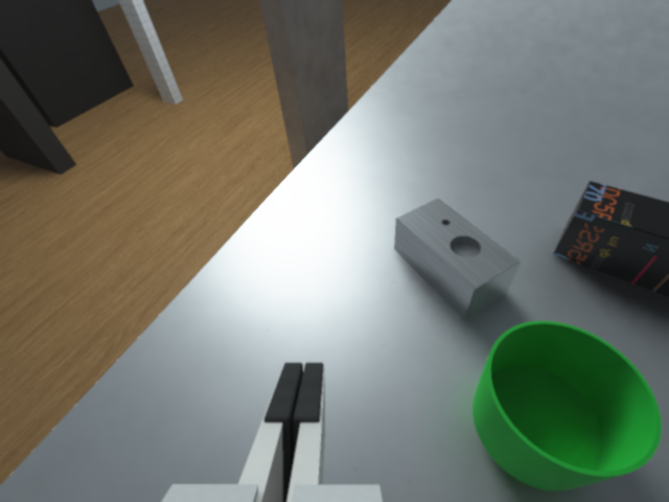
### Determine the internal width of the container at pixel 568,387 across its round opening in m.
0.06

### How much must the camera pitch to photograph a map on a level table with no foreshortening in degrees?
43

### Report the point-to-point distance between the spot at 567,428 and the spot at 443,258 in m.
0.10

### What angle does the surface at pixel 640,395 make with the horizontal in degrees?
88

